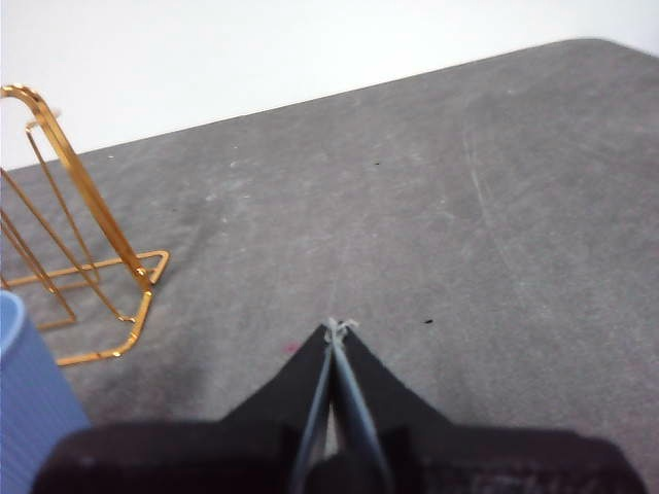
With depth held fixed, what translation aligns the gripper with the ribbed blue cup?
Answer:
Left by 12.9cm, down by 6.5cm.
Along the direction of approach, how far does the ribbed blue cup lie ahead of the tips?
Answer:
About 5.8cm.
